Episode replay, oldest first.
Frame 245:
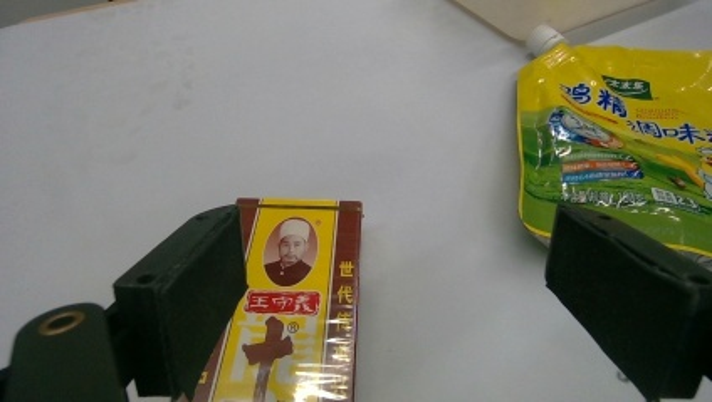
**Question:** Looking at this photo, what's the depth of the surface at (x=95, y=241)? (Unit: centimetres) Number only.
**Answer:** 18.5

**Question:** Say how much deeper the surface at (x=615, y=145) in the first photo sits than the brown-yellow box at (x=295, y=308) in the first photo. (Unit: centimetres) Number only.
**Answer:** 5.0

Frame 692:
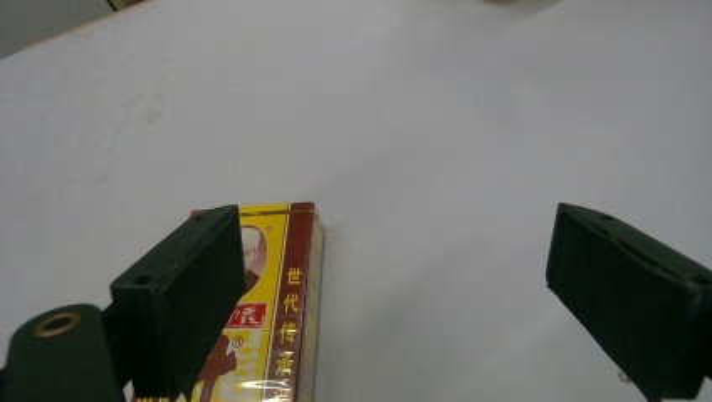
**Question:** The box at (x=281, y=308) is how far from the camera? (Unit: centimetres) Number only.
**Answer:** 13.6

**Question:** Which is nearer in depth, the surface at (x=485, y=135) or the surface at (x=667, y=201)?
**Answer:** surface at (x=667, y=201)

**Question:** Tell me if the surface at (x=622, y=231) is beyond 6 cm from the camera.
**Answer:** Yes

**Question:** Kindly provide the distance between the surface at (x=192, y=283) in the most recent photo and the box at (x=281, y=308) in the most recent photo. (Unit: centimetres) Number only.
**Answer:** 7.1

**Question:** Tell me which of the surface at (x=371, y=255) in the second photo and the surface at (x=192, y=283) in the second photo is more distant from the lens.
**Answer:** surface at (x=371, y=255) in the second photo

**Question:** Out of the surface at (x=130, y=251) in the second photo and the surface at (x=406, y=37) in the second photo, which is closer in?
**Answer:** surface at (x=130, y=251) in the second photo

